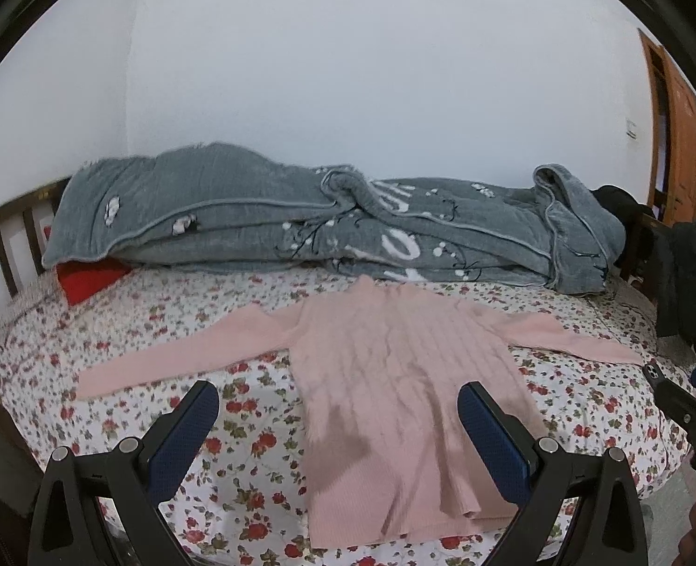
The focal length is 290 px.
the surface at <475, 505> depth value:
22 centimetres
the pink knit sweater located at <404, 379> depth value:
38 centimetres
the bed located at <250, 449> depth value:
27 centimetres
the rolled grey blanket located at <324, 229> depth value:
65 centimetres
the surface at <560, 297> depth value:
63 centimetres
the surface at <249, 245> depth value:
64 centimetres
